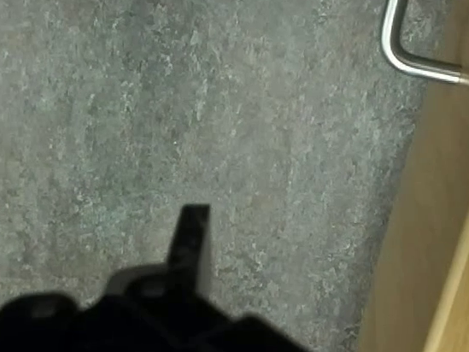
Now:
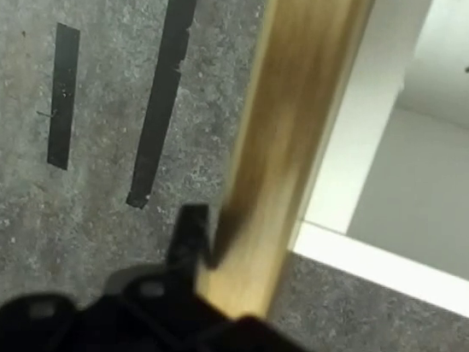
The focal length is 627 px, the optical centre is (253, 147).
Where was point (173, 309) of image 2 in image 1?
on the gripper
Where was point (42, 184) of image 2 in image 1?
out of view
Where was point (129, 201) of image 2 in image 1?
out of view
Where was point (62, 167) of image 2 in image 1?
out of view
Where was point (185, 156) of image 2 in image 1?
[2, 287]
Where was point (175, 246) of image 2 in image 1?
on the gripper
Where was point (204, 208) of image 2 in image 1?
on the gripper
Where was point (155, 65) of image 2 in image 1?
out of view
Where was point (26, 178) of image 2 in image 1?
out of view
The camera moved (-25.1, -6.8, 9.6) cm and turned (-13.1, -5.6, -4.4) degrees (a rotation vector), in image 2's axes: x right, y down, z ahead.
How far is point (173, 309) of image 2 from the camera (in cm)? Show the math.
Match in image 1: it moves with the camera, so can't triangulate
Depth ≈ 11.0 cm
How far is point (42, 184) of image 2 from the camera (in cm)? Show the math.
Match in image 1: out of view, so can't triangulate
Depth ≈ 137.3 cm
